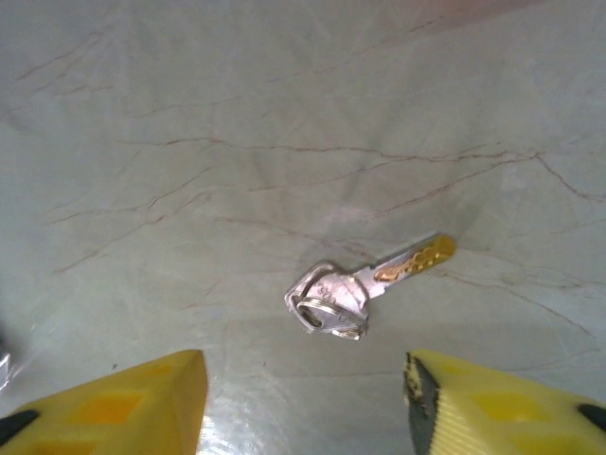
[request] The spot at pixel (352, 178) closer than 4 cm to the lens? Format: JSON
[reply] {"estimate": false}
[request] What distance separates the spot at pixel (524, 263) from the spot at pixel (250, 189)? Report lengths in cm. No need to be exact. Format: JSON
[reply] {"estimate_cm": 7}
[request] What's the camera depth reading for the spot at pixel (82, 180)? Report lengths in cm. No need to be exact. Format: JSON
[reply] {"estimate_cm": 11}
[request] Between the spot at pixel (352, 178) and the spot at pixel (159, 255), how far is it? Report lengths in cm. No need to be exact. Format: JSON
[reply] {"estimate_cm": 7}
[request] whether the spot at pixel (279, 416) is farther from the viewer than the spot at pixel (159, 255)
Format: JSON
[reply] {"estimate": true}
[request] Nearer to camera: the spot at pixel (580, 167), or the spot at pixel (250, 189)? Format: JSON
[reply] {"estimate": "spot at pixel (580, 167)"}
